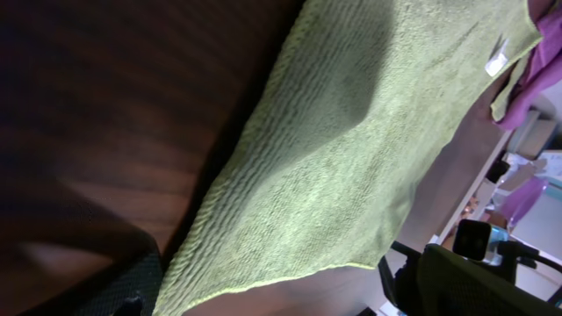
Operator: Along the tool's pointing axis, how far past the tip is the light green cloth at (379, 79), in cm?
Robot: 7.5 centimeters
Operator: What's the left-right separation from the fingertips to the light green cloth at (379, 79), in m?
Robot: right: 0.049 meters
